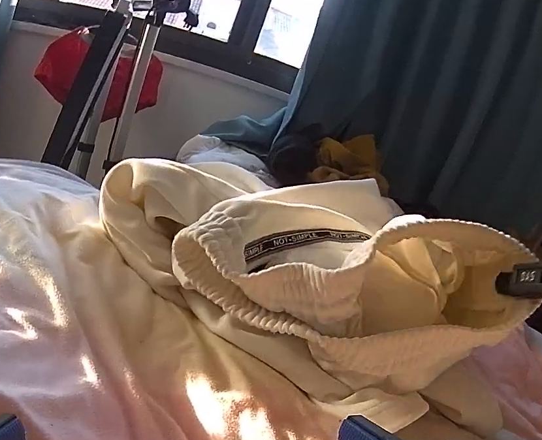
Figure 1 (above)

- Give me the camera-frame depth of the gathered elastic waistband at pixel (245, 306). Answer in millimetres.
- ~371 millimetres
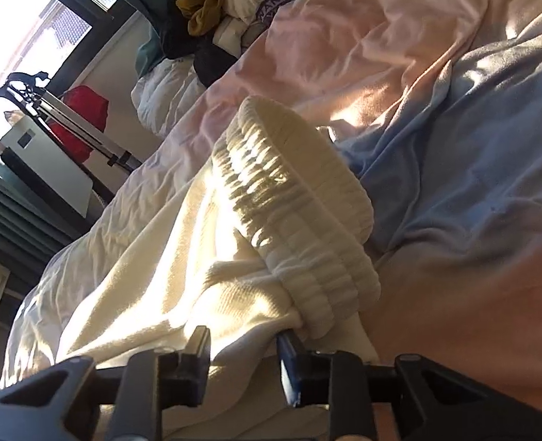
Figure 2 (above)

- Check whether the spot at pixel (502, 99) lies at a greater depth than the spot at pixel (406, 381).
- yep
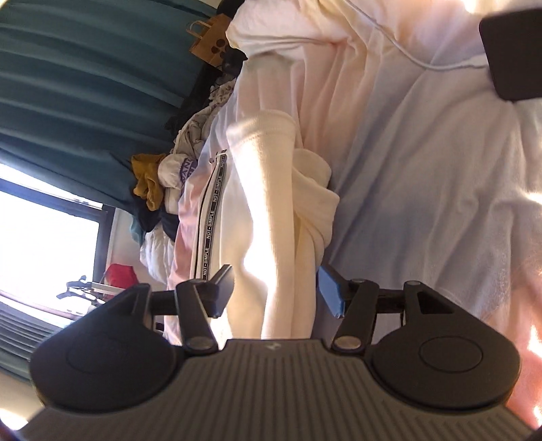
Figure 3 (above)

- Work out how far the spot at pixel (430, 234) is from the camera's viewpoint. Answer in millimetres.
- ~151 millimetres
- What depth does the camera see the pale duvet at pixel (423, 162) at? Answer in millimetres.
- ~167 millimetres
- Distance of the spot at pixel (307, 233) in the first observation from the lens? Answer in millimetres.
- ~376 millimetres
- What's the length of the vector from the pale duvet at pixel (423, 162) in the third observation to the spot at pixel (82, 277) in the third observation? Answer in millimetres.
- ~1332 millimetres
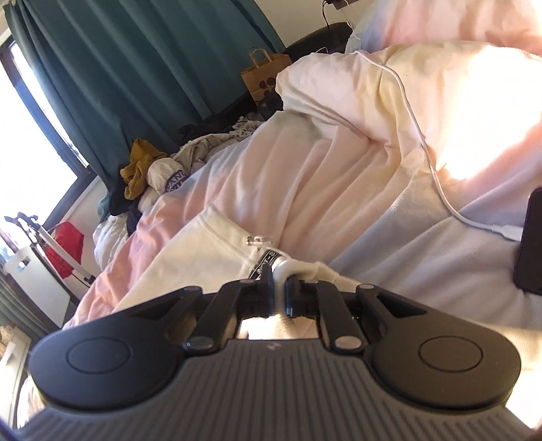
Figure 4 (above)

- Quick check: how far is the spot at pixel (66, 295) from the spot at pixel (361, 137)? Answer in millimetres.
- ~1343 millimetres
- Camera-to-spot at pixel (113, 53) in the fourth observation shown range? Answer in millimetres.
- ~1007 millimetres
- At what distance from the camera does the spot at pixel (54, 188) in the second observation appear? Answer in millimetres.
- ~949 millimetres
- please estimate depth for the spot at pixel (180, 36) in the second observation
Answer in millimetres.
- ~1135 millimetres
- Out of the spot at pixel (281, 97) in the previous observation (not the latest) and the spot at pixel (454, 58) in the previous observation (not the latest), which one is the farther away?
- the spot at pixel (281, 97) in the previous observation (not the latest)
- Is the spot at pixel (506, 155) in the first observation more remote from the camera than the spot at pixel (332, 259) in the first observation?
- yep
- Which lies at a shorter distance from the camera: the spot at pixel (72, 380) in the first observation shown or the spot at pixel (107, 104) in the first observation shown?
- the spot at pixel (72, 380) in the first observation shown
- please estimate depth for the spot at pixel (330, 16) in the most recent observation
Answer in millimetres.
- ~1013 millimetres
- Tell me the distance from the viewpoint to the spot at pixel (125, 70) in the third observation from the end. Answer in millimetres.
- ~1450 millimetres
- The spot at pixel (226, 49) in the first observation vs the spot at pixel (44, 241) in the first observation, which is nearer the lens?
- the spot at pixel (44, 241) in the first observation
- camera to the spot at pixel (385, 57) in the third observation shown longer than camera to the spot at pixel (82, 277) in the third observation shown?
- nope
